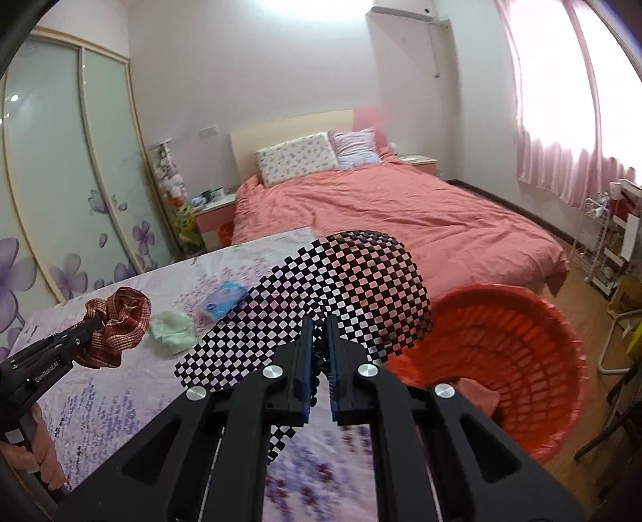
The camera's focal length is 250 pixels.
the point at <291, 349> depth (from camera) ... 9.1 cm
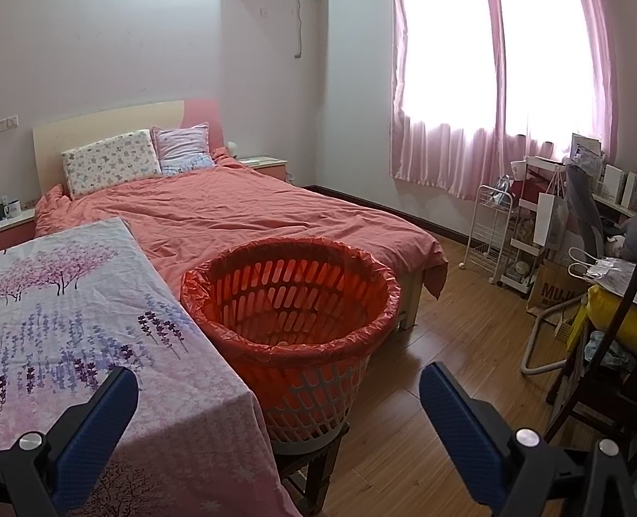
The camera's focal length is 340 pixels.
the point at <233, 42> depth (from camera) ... 238.9 cm
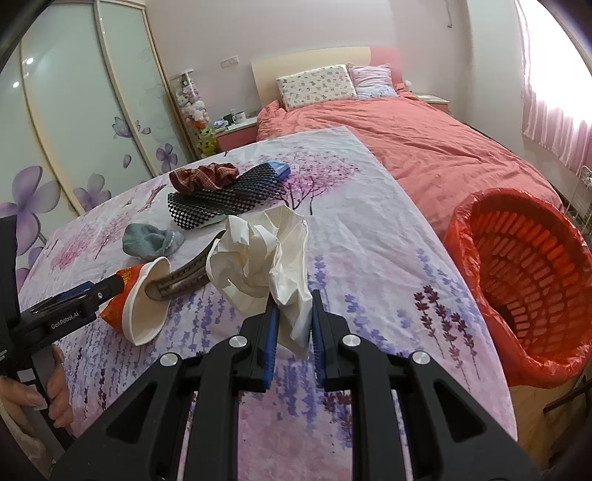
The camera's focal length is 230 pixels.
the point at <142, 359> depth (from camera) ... 15.2 cm
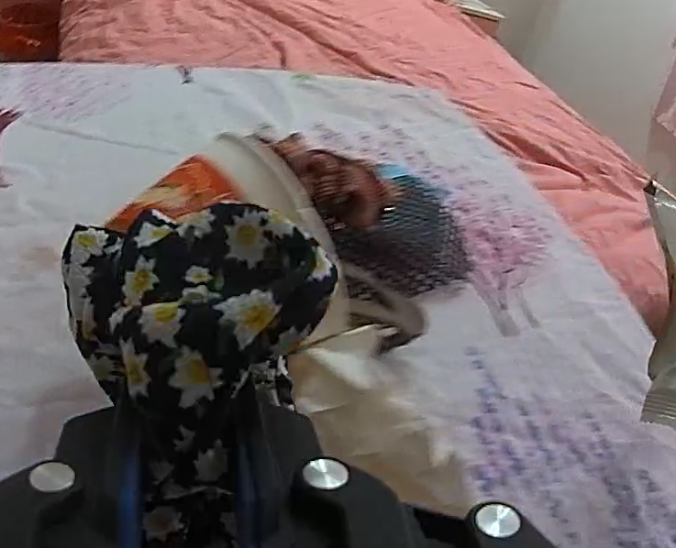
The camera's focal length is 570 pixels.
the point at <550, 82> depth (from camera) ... 299.0 cm
